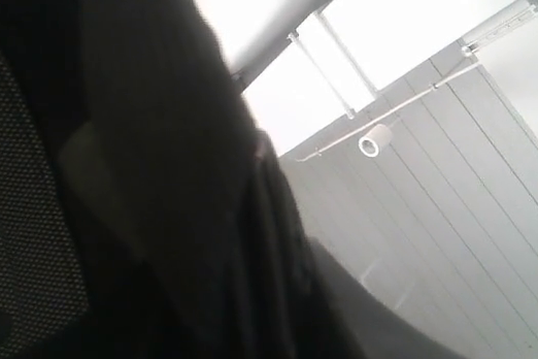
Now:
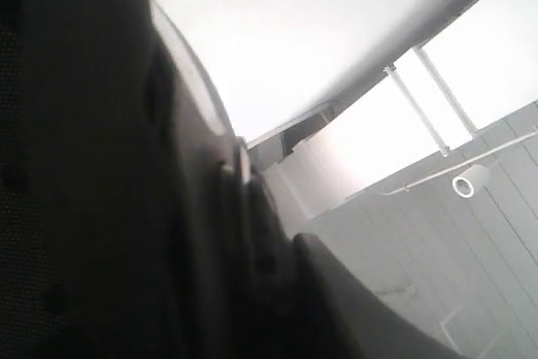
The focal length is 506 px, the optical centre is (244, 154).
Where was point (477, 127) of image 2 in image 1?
[377, 88]
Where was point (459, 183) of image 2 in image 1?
[364, 143]
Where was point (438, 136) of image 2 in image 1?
[342, 99]
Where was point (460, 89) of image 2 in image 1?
[360, 51]
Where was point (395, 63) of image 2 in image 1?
[297, 29]
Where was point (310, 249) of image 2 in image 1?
on the gripper
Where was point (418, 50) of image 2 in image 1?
[319, 14]
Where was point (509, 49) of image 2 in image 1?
[402, 9]
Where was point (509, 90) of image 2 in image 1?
[405, 49]
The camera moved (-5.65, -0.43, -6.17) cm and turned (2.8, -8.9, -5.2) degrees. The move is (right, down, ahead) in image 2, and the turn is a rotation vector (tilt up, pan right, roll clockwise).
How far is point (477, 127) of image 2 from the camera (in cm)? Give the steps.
In image 1: (377, 88)
Lens distortion: small
Corrected for the turn = (377, 88) rotated by (-2.8, 8.9, 5.2) degrees = (469, 127)
Disparity in x = 469 − 477 = -8 px, too small to triangulate
Estimated depth ≈ 319.7 cm
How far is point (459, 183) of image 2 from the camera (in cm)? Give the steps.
In image 1: (364, 143)
Lens distortion: small
Corrected for the turn = (364, 143) rotated by (-2.8, 8.9, 5.2) degrees = (450, 183)
Disparity in x = 450 − 459 = -9 px, too small to triangulate
Estimated depth ≈ 303.1 cm
